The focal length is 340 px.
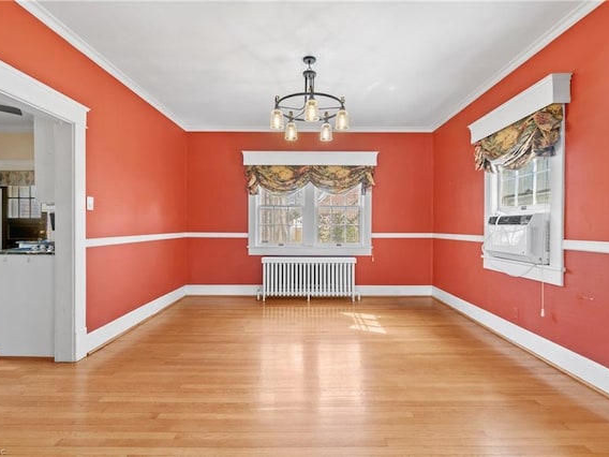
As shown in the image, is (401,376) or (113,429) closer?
(113,429)

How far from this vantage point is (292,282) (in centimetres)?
529

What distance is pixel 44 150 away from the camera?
10.1 ft

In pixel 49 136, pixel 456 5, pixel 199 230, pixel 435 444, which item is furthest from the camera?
pixel 199 230

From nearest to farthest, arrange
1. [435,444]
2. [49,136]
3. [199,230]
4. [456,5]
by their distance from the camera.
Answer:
[435,444]
[456,5]
[49,136]
[199,230]

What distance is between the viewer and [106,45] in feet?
10.0

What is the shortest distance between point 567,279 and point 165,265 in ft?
15.1

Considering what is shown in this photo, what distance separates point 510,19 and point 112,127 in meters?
3.73

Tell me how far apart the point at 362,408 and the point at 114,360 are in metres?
2.19

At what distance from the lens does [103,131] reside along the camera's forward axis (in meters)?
3.39

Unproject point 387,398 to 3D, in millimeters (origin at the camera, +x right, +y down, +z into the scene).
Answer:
(575, 1172, 2335)

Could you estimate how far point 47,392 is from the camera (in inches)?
97.2

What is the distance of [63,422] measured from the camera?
2101 millimetres

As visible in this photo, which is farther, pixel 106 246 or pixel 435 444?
pixel 106 246

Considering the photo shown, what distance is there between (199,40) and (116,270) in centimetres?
242

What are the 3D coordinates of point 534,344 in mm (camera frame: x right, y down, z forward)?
(2105, 1063, 3064)

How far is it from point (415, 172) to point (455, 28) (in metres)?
2.97

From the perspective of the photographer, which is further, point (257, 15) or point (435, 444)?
point (257, 15)

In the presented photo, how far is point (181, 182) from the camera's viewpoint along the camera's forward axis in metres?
5.42

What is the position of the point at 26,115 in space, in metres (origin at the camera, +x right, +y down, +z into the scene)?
(-3.76, -1.53, 4.69)

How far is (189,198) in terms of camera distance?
5607 millimetres

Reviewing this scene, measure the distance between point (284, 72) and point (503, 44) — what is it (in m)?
2.03

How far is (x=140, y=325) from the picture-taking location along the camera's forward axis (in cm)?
403
